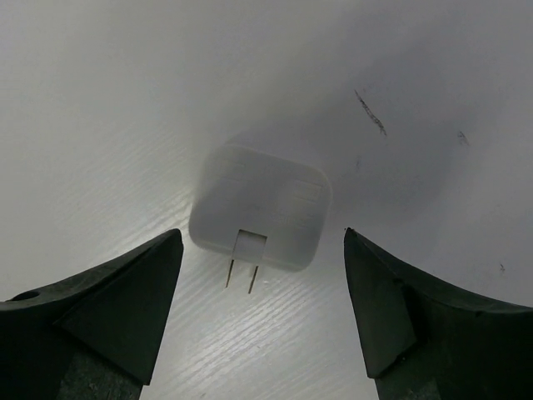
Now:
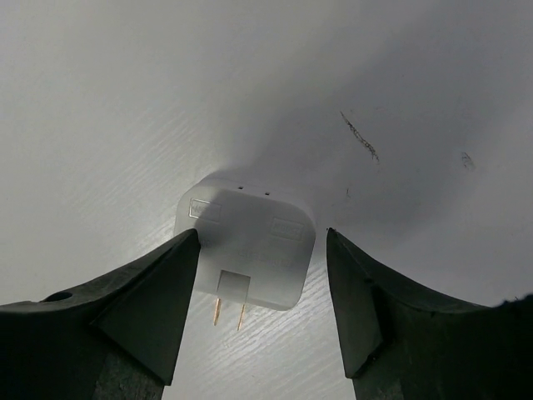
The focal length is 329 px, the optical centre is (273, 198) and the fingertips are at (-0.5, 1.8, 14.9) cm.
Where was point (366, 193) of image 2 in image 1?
[374, 166]
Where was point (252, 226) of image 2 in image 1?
[272, 189]
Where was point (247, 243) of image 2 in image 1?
[267, 206]
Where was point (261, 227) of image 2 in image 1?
[281, 191]
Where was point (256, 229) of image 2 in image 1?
[275, 192]
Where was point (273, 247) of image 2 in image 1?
[291, 209]
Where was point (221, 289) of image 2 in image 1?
[237, 249]
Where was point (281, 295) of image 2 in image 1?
[296, 255]
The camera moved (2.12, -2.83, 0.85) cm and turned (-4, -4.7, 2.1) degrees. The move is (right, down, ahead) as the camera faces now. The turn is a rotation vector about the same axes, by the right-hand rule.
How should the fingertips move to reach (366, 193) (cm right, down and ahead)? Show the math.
Same point in image 1: (374, 166)
Lens distortion: small
Without the rotation = (374, 166) rotated by (4, 4.7, -2.1) degrees = (404, 137)
Shift in y = 137 - 193 = -56 px
Pixels from centre = 137 - 198 = -61 px
Depth = (focal length * move down - pixels from centre * move ahead) / shift = (329 * (-2.83) - (-61) * 0.85) / (-56) = (-931.07 - (-51.85)) / (-56) = -879.22 / (-56) = 15.7 cm
Right of the camera = (x - centre x) * depth / focal length = (366 - 273) * 15.7 / 329 = 4.4 cm
Down from the camera = (y - centre y) * depth / focal length = (193 - 198) * 15.7 / 329 = -0.2 cm
From the fingertips = (right, down, depth) - fingertips = (4.4, -0.2, 15.7) - (-0.5, 1.8, 14.9) = (4.9, -2.0, 0.8) cm
Between the fingers? no
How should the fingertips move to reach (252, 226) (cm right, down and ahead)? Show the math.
Same point in image 1: (272, 189)
Lens distortion: small
Without the rotation = (272, 189) rotated by (4, 4.7, -2.1) degrees = (298, 165)
Shift in y = 165 - 226 = -61 px
Pixels from centre = 165 - 198 = -33 px
Depth = (focal length * move down - pixels from centre * move ahead) / shift = (329 * (-2.83) - (-33) * 0.85) / (-61) = (-931.07 - (-28.05)) / (-61) = -903.02 / (-61) = 14.8 cm
Right of the camera = (x - centre x) * depth / focal length = (252 - 273) * 14.8 / 329 = -0.9 cm
Down from the camera = (y - centre y) * depth / focal length = (226 - 198) * 14.8 / 329 = 1.3 cm
From the fingertips = (right, down, depth) - fingertips = (-0.9, 1.3, 14.8) - (-0.5, 1.8, 14.9) = (-0.4, -0.5, -0.1) cm
Between the fingers? yes
